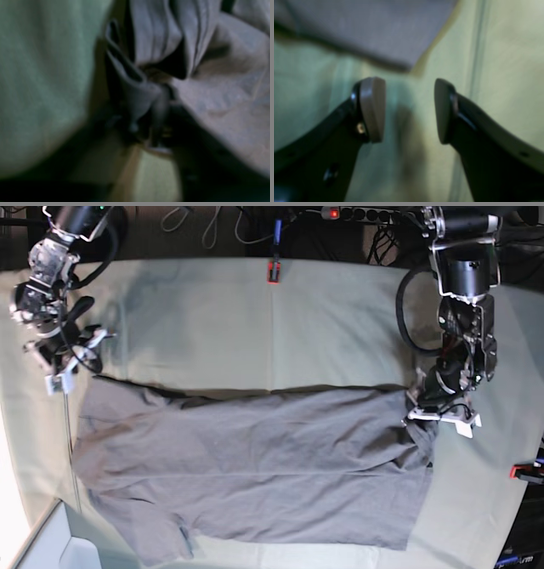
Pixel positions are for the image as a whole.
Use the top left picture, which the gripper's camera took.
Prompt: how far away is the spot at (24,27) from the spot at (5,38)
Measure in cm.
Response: 1.1 centimeters

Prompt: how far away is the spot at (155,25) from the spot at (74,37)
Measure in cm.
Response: 5.4 centimeters

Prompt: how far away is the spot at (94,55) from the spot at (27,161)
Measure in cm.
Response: 8.0 centimeters

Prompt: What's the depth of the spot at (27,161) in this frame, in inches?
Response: 3.9 inches

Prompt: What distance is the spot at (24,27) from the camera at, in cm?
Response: 9.2 centimeters

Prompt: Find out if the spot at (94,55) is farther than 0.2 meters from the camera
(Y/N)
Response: N

